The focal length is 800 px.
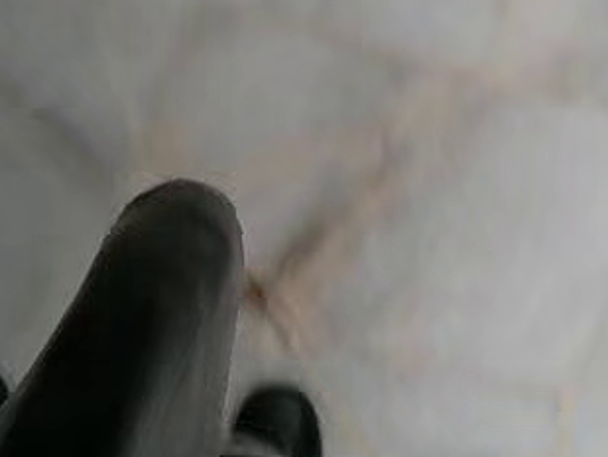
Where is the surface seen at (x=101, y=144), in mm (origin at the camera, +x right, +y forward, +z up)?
(-160, 649, 67)

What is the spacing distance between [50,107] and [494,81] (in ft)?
1.175

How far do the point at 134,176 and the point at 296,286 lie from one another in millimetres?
155

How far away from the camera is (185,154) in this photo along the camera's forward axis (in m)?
0.641

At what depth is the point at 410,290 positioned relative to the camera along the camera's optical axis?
0.619m

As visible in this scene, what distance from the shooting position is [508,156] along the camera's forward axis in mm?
620

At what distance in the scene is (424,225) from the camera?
0.622 meters

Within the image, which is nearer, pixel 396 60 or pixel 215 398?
pixel 215 398

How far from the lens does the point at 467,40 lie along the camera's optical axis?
0.629 meters

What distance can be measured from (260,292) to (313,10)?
0.751 ft

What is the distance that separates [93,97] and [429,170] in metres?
0.276

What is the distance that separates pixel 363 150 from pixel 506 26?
6.04 inches

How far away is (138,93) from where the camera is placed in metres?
0.649

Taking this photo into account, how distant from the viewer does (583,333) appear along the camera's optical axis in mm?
607

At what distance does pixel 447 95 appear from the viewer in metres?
0.627

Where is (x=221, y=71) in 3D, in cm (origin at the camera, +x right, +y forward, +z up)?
(-6.5, 64.4, 12.6)

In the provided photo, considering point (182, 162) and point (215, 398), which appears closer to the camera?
point (215, 398)

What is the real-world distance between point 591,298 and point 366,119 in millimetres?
224

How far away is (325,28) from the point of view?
63.9 cm

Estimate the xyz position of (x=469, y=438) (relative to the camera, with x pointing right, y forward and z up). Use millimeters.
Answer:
(127, 609, -160)

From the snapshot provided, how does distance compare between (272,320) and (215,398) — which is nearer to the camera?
(215,398)
